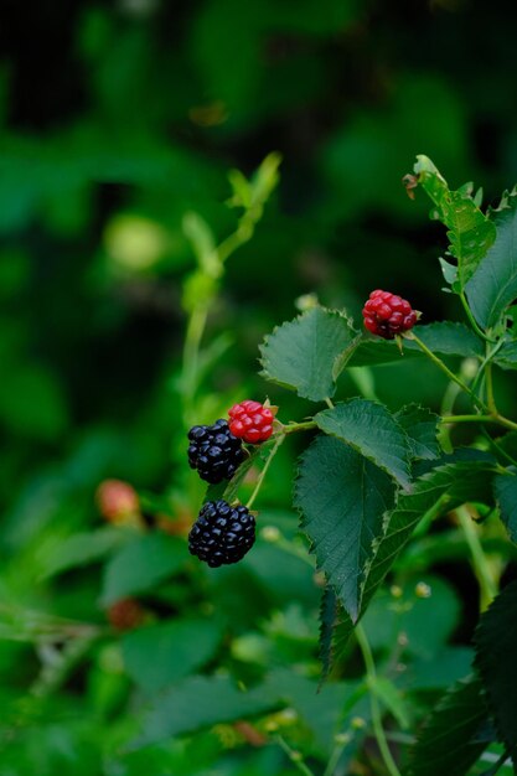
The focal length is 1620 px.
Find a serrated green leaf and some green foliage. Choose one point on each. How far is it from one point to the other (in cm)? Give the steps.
Serrated green leaf: pixel (418, 508), depth ≈ 44.8 cm
Green foliage: pixel (342, 513), depth ≈ 43.2 cm
Offset across the image ≈ 2.2 cm
Depth offset = 44.8 - 43.2 = 1.6 cm
Total distance = √(offset across the image² + depth offset²) = √(2.2² + 1.6²) = 2.7 cm
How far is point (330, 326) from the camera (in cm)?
47.3
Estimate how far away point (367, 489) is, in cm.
43.5
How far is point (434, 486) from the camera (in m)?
0.448
